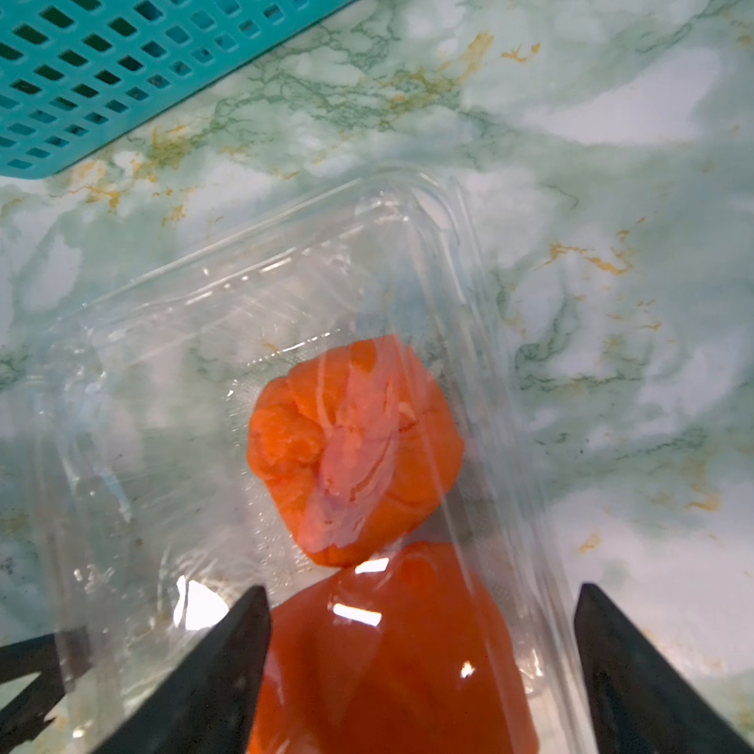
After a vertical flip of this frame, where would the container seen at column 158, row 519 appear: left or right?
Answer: left
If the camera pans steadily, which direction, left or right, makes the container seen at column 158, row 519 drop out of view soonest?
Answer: right
